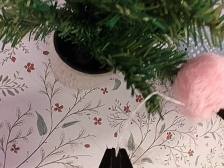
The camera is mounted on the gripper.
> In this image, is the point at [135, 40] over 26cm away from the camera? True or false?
false
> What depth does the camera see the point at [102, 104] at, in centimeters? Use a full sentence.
The camera is separated from the point at [102, 104] by 25.3cm.
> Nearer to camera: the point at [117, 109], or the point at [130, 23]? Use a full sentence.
In the depth comparison of the point at [117, 109] and the point at [130, 23], the closer one is the point at [130, 23].
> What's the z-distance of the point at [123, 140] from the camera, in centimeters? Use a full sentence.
In camera coordinates, the point at [123, 140] has a depth of 24.1cm.
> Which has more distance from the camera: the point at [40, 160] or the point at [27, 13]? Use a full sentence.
Between the point at [27, 13] and the point at [40, 160], the greater distance from the camera belongs to the point at [40, 160].
